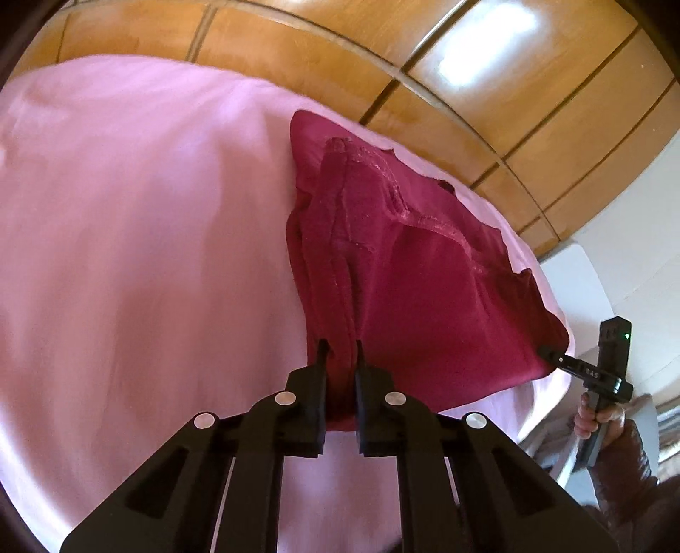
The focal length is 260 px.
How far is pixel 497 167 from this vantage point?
2.010 feet

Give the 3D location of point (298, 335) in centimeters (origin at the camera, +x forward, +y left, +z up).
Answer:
(16.0, 2.6, -3.2)

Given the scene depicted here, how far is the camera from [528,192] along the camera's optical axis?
69.2 cm

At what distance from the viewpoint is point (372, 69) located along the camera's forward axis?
38.6cm

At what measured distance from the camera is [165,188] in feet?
0.50

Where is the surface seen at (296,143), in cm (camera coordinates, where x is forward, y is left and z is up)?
(23.5, 4.4, 14.0)

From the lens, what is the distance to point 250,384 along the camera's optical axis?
0.13 metres

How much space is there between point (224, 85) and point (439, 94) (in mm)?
436

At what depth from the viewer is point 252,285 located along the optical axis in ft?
0.53

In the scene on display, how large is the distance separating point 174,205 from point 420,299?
0.654ft

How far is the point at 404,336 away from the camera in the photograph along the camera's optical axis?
179mm

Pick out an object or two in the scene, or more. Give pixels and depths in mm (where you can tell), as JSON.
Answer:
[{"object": "pink sheet", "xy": [127, 234], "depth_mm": 123}, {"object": "dark red garment", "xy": [425, 272]}]

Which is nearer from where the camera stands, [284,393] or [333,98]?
[284,393]

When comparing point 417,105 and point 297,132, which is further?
point 417,105

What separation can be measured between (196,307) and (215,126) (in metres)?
0.20

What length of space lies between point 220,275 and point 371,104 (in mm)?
497

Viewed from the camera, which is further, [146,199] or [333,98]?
[333,98]

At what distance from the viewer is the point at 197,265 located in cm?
14.4
